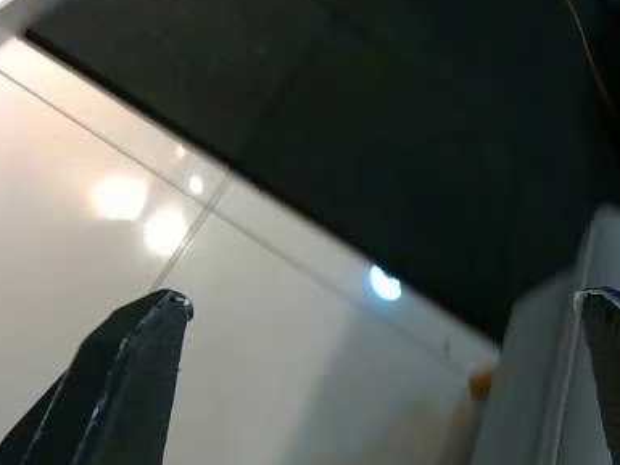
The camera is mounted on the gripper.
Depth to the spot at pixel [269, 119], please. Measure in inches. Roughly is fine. 39
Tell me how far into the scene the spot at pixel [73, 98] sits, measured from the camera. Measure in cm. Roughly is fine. 86
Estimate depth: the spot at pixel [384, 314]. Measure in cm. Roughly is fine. 92
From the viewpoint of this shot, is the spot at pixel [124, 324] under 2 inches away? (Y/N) N
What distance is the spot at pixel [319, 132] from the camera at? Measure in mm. 1023
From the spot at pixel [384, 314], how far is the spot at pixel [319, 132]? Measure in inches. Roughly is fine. 12
